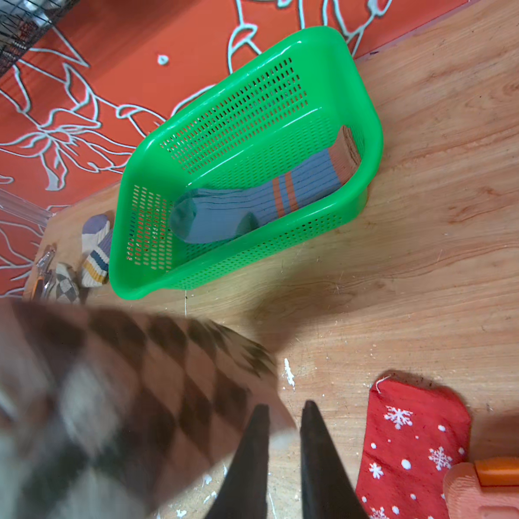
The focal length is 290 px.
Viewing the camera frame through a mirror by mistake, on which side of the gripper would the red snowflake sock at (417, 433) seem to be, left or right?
left
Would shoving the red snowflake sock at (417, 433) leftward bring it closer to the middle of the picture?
yes
